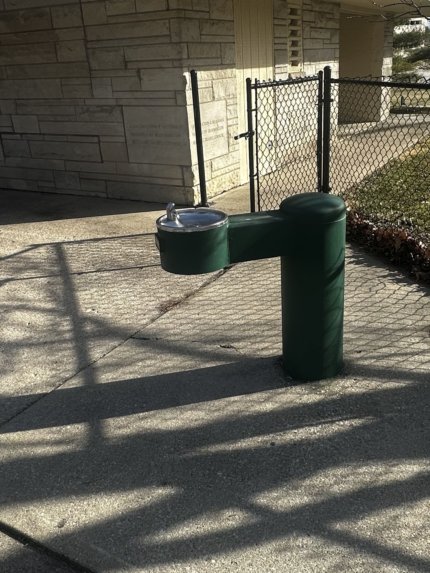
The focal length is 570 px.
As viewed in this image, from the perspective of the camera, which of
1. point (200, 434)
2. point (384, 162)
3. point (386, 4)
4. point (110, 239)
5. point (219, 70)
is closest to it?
point (200, 434)

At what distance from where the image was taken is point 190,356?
3.58 m

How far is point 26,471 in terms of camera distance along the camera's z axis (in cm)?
268

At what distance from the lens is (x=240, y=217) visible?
9.30 feet

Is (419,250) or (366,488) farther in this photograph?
(419,250)

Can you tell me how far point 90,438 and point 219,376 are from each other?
2.66ft

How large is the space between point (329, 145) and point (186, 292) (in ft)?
6.23

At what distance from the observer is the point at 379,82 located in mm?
3852

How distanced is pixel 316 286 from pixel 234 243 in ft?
1.58

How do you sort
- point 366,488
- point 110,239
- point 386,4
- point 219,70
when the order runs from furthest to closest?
1. point 386,4
2. point 219,70
3. point 110,239
4. point 366,488

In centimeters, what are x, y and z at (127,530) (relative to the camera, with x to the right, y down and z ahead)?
(-34, 94, 228)

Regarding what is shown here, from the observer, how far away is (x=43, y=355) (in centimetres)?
373

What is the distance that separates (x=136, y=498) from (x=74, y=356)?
143cm

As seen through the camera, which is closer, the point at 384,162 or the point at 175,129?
the point at 175,129

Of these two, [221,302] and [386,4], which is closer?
[221,302]

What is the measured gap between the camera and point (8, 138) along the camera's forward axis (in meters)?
8.21

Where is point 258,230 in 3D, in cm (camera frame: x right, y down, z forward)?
(22, -28, 279)

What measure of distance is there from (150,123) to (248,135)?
1838 millimetres

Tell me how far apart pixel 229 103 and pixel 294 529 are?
6.02m

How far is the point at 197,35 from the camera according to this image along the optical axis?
639 cm

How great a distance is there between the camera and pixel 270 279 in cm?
478

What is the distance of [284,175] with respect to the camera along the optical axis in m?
8.37

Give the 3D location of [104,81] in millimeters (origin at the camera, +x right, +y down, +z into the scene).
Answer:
(-1310, -2465, 6858)
